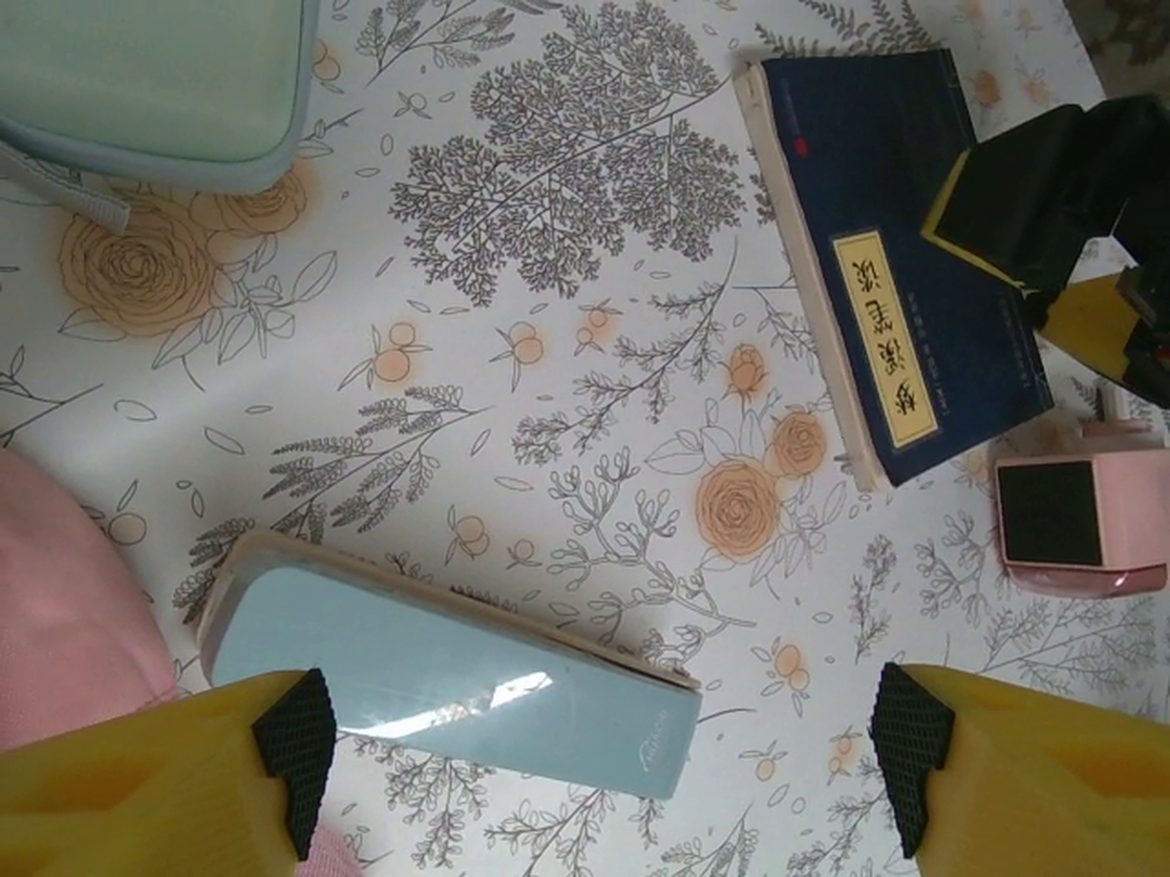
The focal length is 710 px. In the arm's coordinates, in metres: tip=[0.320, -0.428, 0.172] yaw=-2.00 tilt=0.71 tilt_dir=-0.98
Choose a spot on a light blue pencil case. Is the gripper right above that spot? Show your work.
Light blue pencil case: at (459, 667)
Going straight down, the gripper lands at: (452, 626)
Offset right in the image ≈ 0.003 m
Offset up in the image ≈ -0.011 m
Image right, in the arm's axes = (cos(yaw), sin(yaw)) = (cos(-2.00), sin(-2.00)) = (-0.416, -0.909)
Image up, in the arm's axes = (-sin(yaw), cos(yaw)) = (0.909, -0.416)
Move = offset right × image right + offset up × image up = 0.003 × (-0.416, -0.909) + (-0.011) × (0.909, -0.416) = (-0.011, 0.002) m
Goal = tip + move = (0.320, -0.428) + (-0.011, 0.002) = (0.309, -0.426) m
Distance to move = √((-0.011)² + 0.002²) = 0.011 m
Lined up (within 0.02 m)? 0.011 < 0.02, so yes
